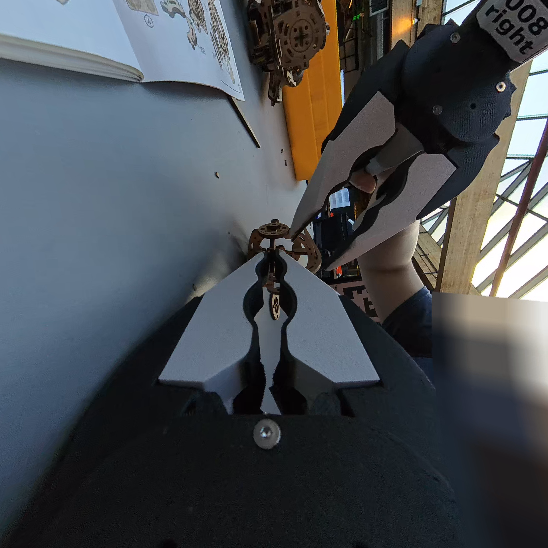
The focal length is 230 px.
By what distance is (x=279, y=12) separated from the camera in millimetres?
239

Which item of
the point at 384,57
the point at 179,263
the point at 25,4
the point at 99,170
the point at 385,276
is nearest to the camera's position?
the point at 25,4

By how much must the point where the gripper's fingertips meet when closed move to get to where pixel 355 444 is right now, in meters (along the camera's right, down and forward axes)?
(0.018, 0.050, -0.104)

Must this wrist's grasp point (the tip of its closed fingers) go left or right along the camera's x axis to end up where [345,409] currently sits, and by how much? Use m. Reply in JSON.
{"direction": "right", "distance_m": 0.019}

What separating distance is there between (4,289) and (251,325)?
0.062 metres

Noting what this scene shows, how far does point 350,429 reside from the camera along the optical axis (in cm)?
5.1

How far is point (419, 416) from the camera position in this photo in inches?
2.23

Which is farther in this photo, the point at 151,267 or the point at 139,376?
the point at 151,267

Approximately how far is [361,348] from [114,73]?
12.4cm

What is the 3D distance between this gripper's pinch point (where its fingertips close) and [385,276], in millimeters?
328

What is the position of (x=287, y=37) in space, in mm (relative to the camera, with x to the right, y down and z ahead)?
(14, -247, 240)

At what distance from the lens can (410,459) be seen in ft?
0.152

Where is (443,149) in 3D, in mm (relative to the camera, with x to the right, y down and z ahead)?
(109, -80, 148)

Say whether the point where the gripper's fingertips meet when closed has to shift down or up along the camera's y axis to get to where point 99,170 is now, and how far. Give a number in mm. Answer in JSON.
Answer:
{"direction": "up", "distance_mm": 18}

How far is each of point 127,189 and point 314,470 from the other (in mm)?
98

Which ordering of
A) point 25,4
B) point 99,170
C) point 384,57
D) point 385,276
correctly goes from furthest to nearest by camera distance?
1. point 385,276
2. point 384,57
3. point 99,170
4. point 25,4

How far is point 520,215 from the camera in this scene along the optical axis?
12.642 feet

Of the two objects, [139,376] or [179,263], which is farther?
[179,263]

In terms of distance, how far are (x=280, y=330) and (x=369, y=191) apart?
16.6 cm

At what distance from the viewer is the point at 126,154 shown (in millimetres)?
82

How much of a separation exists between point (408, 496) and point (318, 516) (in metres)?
0.017

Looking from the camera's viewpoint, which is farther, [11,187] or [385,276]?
[385,276]

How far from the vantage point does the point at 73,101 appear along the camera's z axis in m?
0.067

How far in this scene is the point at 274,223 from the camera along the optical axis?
168 mm

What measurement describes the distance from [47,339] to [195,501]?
4.9 cm

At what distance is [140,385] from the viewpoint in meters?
0.064

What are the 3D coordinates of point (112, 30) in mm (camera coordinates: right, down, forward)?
(-51, -77, 73)
